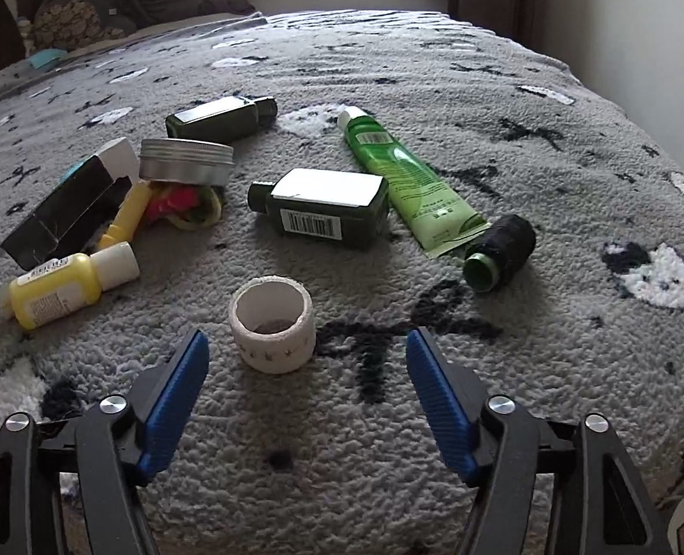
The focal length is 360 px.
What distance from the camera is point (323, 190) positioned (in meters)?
0.191

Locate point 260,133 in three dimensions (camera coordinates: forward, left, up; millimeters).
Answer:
(303, 74, 132)

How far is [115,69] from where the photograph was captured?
0.588 meters

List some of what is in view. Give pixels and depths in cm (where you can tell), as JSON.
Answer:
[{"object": "white tape roll", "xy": [272, 324]}, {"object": "black spool", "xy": [502, 251], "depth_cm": 15.9}, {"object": "green tube", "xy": [407, 182], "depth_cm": 22.5}, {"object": "dark green bottle", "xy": [323, 208], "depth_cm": 18.2}]

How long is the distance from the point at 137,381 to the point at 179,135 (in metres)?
0.246

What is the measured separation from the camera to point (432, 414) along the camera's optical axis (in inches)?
3.66

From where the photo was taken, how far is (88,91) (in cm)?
50.0

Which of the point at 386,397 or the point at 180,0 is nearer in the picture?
the point at 386,397

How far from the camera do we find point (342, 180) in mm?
195

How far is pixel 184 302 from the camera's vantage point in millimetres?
168

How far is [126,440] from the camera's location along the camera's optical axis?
0.062 m

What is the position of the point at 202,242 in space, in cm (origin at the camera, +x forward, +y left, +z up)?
(20.4, 8.4, 2.1)

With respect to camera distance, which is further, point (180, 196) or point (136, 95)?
point (136, 95)

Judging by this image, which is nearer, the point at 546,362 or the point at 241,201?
the point at 546,362

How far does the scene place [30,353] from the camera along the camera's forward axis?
137mm

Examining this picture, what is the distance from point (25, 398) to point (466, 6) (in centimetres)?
180.6

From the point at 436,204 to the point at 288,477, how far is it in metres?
0.170

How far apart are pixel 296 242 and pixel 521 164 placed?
0.661 feet
